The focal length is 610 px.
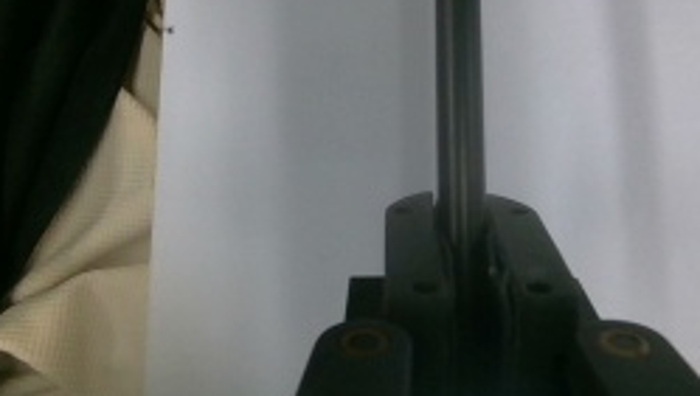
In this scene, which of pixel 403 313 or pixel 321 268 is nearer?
pixel 403 313

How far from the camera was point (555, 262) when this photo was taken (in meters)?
0.080

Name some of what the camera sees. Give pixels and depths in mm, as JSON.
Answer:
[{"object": "rod", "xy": [456, 40], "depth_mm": 95}]

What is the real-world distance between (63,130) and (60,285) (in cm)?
6.1

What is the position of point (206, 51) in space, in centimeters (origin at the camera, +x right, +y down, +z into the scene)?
(-3.9, -4.1, 17.4)

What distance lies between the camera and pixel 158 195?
176 mm

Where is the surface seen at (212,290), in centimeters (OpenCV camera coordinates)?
(-3.7, 2.5, 17.0)

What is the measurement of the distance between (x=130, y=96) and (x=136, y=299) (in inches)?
3.24

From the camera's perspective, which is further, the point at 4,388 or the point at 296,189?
the point at 4,388

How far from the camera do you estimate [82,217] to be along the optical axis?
0.258 metres

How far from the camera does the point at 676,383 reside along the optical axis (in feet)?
0.196

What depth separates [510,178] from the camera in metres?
0.150

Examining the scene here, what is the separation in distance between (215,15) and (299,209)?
0.060 meters

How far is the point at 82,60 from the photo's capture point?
0.249 meters

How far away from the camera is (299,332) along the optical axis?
0.162 m

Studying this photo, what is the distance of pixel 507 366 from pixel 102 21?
0.762 ft

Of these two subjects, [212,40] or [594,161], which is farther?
[212,40]

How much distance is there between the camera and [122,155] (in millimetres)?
257
